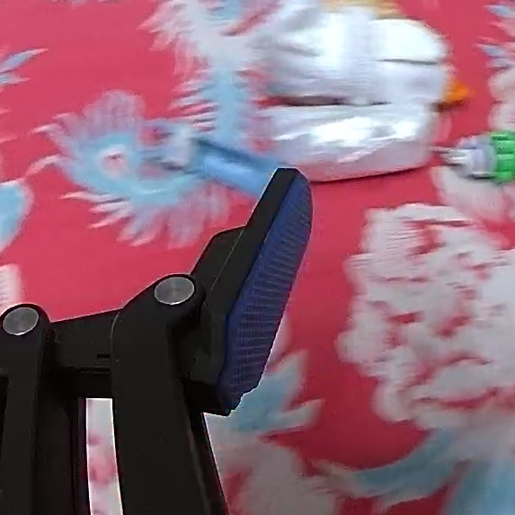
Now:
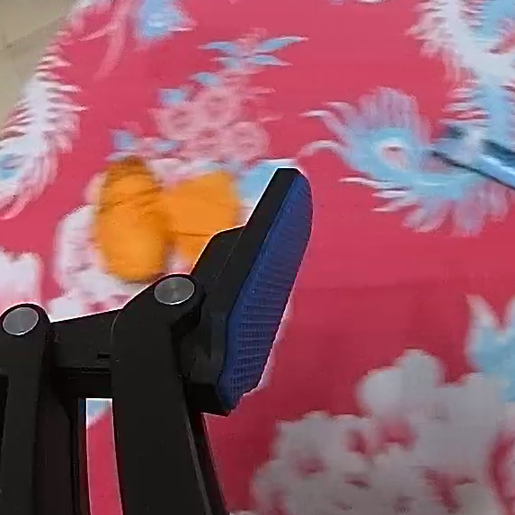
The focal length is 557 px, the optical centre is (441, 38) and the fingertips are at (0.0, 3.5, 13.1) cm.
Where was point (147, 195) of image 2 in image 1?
out of view
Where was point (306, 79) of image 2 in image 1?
[40, 93]
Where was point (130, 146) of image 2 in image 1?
out of view
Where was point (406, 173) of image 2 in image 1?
[125, 181]
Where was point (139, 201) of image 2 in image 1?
out of view
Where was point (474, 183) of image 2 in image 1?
[192, 186]
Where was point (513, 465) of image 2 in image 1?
[248, 500]
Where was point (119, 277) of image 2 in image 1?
out of view
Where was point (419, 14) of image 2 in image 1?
[158, 5]
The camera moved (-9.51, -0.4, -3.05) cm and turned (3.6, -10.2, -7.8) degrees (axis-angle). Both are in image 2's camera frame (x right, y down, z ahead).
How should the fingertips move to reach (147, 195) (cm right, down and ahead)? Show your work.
In image 1: out of view, so can't triangulate
Depth ≈ 20.3 cm
Right of the camera ≈ -12.3 cm
Down from the camera ≈ 6.6 cm
From the fingertips = (right, down, depth) − fingertips = (-12.3, 6.6, 20.3) − (0.0, 3.5, 13.1) = (-12.3, 3.1, 7.2) cm
If I closed now, would that point be between the fingertips? no
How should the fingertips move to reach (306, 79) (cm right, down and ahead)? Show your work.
In image 1: (40, 93)
Lens distortion: too large to triangulate
Depth ≈ 29.8 cm
Right of the camera ≈ -7.4 cm
Down from the camera ≈ 2.3 cm
From the fingertips = (right, down, depth) − fingertips = (-7.4, 2.3, 29.8) − (0.0, 3.5, 13.1) = (-7.4, -1.2, 16.7) cm
If I closed now, would that point be between the fingertips? no
